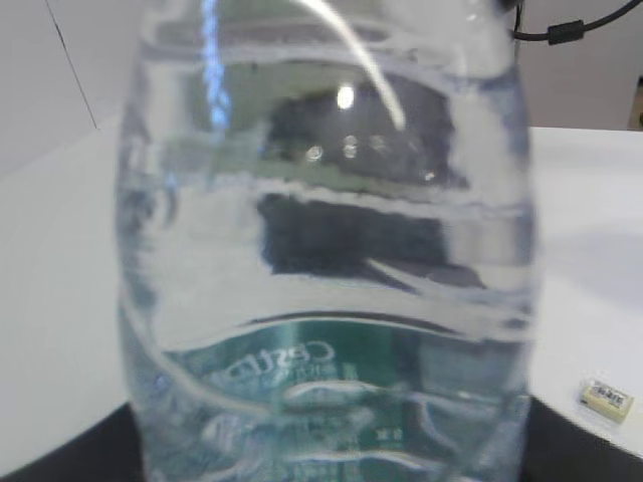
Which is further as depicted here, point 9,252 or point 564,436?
point 9,252

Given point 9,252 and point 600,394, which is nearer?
point 600,394

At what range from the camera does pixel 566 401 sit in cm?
40.8

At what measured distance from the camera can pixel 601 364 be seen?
1.419 ft

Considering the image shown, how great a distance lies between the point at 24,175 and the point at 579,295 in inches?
35.21

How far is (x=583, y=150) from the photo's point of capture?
28.87 inches

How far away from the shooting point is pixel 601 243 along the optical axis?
56.1cm

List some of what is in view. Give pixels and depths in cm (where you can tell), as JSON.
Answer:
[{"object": "bottle", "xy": [322, 252]}, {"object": "eraser", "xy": [605, 399], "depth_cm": 39.2}]

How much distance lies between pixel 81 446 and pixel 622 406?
42.7 centimetres

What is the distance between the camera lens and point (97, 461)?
2.58 inches

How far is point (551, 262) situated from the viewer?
1.788 feet

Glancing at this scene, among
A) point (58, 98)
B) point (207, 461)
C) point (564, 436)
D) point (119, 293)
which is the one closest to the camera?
point (564, 436)

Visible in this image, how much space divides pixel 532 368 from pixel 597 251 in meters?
0.190

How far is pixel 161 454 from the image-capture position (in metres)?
0.069

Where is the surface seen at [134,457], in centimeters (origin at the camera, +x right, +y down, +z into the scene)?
(-2.5, 3.1, 6.7)

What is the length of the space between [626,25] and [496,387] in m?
2.021

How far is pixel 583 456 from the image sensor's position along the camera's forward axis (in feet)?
0.215

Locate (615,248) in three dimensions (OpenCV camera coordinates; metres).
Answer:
(0.324, 0.027, 0.550)
